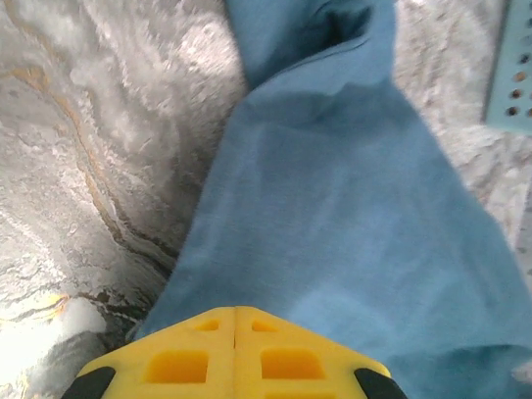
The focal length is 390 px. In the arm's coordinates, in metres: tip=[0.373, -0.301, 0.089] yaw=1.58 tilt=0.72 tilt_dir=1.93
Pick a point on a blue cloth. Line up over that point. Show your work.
Blue cloth: pixel (337, 224)
Spot straight below the gripper: (112, 245)
Gap right in the image: about 0.061 m
Gap up in the image: about 0.009 m
Image right, in the arm's axes = (cos(yaw), sin(yaw)) = (cos(1.58), sin(1.58)) = (-0.009, 1.000)
Image up, in the arm's axes = (-sin(yaw), cos(yaw)) = (-1.000, -0.009)
Move = gap right * image right + gap up * image up = 0.061 * (-0.009, 1.000) + 0.009 * (-1.000, -0.009) = (-0.010, 0.061) m
Goal = tip + move = (0.373, -0.301) + (-0.010, 0.061) = (0.363, -0.240) m
Distance to move = sqrt((-0.010)^2 + 0.061^2) = 0.062 m
Lined up to begin with (within 0.02 m)? 0.062 >= 0.02, so no
